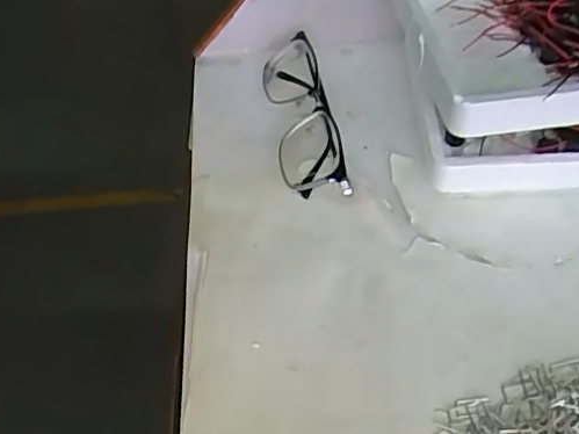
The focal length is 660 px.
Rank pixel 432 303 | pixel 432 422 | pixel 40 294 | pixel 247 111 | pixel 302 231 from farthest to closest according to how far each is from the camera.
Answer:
pixel 40 294, pixel 247 111, pixel 302 231, pixel 432 303, pixel 432 422

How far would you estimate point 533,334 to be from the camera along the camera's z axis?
0.334 m

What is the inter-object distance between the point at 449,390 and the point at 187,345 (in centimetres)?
12.9

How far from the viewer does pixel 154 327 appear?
132.3cm

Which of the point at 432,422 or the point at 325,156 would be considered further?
the point at 325,156

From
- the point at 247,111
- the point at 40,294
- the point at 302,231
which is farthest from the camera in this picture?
the point at 40,294

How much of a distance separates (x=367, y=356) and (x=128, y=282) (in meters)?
1.111

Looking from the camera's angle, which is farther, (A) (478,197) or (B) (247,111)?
(B) (247,111)

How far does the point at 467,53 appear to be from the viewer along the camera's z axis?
0.407 m

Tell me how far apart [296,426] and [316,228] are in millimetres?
121

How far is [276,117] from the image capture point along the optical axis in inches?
17.96

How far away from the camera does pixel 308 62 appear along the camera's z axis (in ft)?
1.586

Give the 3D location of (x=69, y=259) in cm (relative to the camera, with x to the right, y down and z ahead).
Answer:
(-46.9, 9.0, 140.5)

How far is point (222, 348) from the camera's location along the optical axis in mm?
336

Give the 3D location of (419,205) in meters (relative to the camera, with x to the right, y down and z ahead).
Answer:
(0.078, -0.007, 0.402)

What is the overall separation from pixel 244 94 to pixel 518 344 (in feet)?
0.828

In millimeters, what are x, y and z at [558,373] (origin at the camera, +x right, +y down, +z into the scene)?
(129, 75, 320)

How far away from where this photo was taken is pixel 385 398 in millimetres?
315

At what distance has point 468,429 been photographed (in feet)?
0.992

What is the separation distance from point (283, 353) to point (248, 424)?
4.1cm

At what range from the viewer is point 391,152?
42.5cm

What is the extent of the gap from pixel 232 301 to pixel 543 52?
0.226 m

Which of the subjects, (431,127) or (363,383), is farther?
(431,127)
